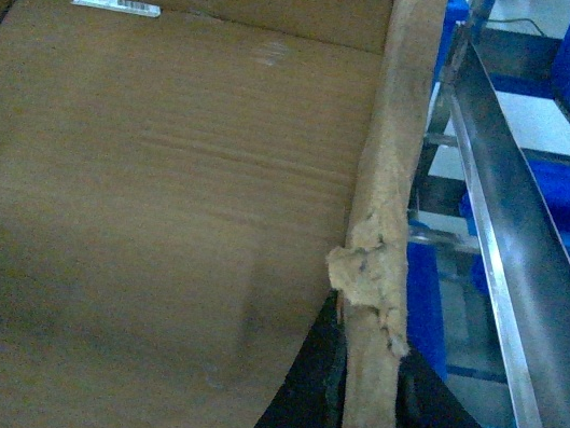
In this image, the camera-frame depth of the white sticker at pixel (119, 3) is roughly 32.8 cm.
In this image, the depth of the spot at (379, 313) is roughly 7.7 cm.
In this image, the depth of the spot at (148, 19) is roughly 32.6 cm.
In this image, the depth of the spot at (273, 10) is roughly 30.0 cm.
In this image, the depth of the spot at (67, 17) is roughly 33.1 cm.
